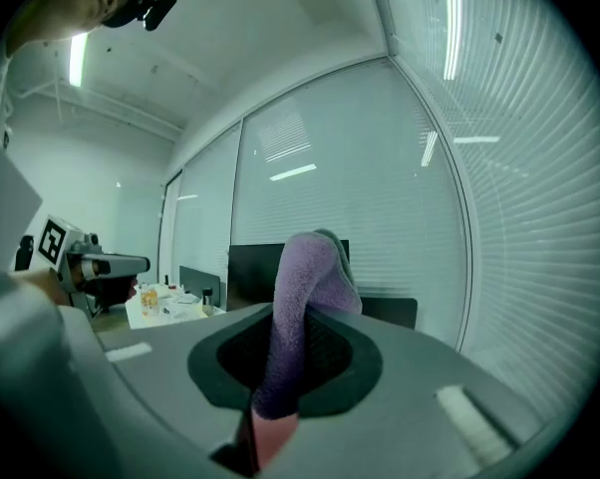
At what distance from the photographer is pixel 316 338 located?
8.2cm

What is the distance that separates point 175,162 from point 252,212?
2332 mm

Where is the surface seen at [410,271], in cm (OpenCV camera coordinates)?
(44.9, 13.4, 54.2)

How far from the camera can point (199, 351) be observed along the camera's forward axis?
4.5 centimetres

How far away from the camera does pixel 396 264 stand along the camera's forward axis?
571 millimetres

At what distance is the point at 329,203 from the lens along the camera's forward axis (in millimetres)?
720

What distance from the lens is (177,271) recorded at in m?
1.52

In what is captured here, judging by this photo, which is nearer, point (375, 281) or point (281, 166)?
point (375, 281)

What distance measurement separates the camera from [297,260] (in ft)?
0.33

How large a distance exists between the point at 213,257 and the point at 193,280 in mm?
398

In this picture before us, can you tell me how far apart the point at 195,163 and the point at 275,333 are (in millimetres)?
2180

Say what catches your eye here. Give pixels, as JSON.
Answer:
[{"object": "ceiling", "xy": [274, 39]}, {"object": "lit strip light", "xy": [78, 59]}]

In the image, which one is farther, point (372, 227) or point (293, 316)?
point (372, 227)

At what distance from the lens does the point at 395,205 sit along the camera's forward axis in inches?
22.89

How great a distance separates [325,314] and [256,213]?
92.8cm

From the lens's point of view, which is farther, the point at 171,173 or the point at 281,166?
the point at 171,173

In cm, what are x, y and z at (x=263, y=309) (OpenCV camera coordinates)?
(-2.4, 4.7, 9.4)

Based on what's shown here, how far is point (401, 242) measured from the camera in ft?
1.86
